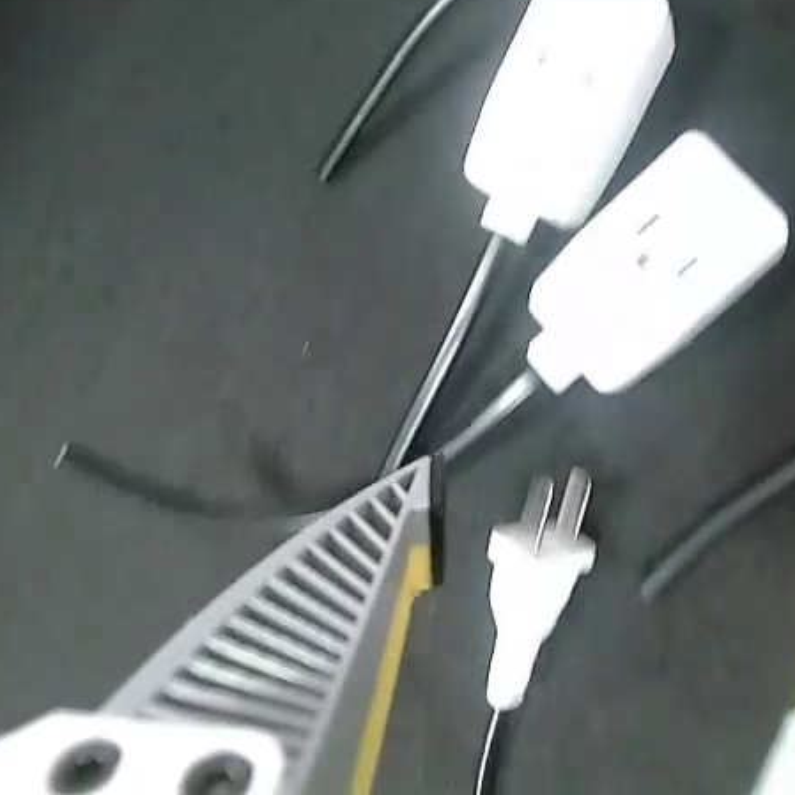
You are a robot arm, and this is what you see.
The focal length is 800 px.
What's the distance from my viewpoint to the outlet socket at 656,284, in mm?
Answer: Approx. 163 millimetres.
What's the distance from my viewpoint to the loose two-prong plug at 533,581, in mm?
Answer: Approx. 174 millimetres.
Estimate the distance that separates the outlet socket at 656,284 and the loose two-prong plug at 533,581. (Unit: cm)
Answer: Approx. 6.8 centimetres.
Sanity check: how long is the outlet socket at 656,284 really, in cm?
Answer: Approx. 5.8 centimetres.
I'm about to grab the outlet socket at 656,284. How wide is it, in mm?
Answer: Approx. 32 millimetres.
